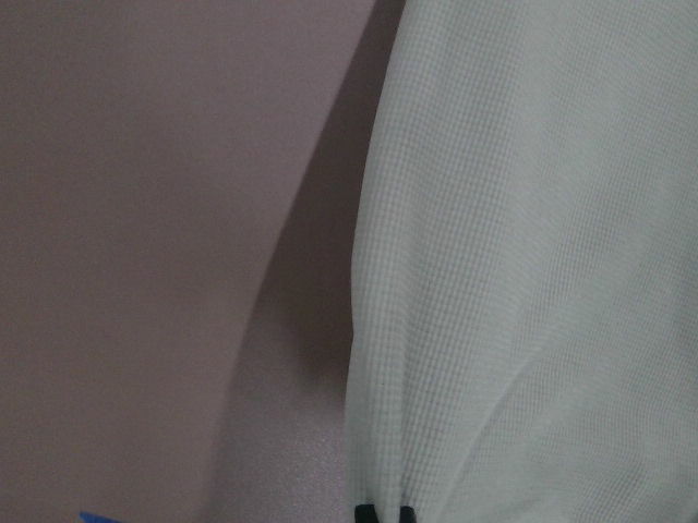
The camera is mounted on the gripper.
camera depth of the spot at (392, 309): 6.3 in
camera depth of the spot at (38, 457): 7.2 in
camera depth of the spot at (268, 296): 7.6 in
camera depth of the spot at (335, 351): 7.9 in
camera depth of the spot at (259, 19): 7.3 in
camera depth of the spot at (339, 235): 7.8 in
